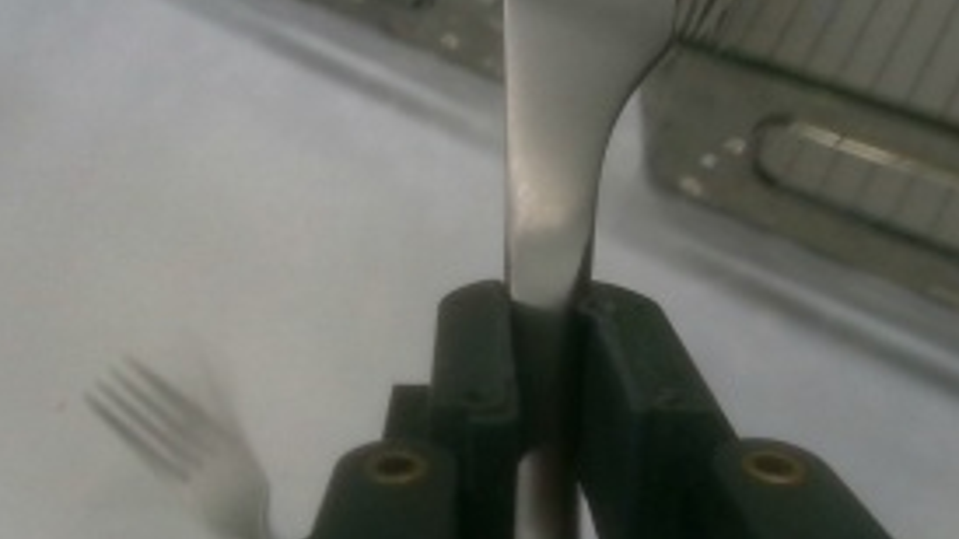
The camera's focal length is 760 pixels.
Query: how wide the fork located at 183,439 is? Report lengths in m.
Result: 0.026 metres
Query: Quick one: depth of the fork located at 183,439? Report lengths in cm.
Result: 23.8 centimetres
